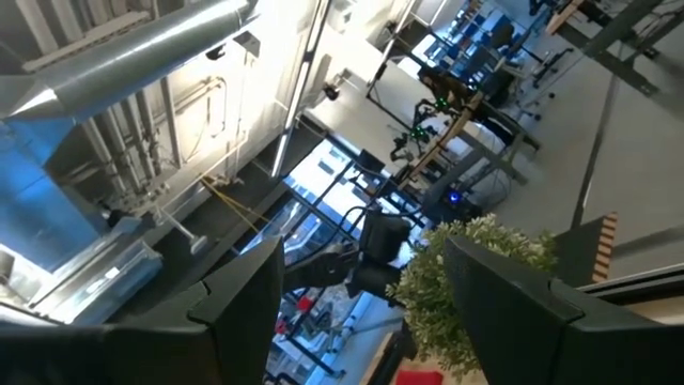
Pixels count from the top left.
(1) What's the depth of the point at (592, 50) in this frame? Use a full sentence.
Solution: The point at (592, 50) has a depth from the camera of 221 cm.
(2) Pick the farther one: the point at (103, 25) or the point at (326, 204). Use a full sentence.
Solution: For the point at (103, 25) versus the point at (326, 204), the deeper object is the point at (326, 204).
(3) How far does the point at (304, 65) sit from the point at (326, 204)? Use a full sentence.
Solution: The 3D distance between the point at (326, 204) and the point at (304, 65) comes to 173 cm.
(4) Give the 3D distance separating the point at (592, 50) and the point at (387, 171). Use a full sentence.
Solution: Going straight from the point at (592, 50) to the point at (387, 171) covers 239 cm.
